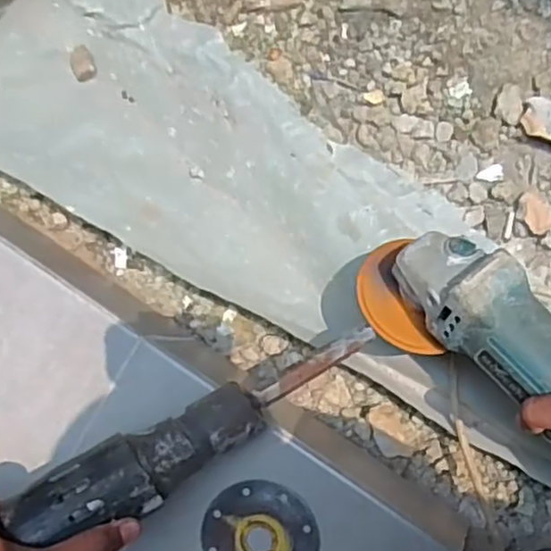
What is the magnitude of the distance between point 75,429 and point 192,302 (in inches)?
7.44

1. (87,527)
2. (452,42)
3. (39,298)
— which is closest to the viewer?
(87,527)

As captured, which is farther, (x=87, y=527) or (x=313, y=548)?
(x=313, y=548)

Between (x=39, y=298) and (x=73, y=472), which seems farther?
(x=39, y=298)

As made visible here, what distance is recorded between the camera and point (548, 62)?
2.121ft

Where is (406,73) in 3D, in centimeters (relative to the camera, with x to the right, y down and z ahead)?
(12.9, -18.5, 68.3)

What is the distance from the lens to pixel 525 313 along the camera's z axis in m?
0.463

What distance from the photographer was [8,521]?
0.430 meters

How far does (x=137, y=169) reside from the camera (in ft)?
2.356

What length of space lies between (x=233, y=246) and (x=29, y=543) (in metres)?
0.345

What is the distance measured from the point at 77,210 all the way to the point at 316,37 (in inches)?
10.98

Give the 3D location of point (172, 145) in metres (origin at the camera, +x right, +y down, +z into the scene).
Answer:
(-0.091, -0.118, 0.732)

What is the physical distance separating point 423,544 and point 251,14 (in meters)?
0.533

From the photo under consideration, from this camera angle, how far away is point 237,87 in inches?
27.94

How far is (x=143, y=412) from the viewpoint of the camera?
54.6cm

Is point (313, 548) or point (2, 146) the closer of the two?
point (313, 548)

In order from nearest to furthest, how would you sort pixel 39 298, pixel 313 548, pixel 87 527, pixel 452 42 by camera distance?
pixel 87 527
pixel 313 548
pixel 39 298
pixel 452 42

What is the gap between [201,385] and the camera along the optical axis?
1.756ft

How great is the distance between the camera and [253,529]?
508mm

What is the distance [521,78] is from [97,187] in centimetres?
40.6

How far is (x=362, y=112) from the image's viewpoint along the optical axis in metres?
0.699

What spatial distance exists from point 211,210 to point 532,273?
1.029 feet

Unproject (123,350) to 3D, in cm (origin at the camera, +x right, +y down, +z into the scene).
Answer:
(-11.1, 6.2, 55.6)
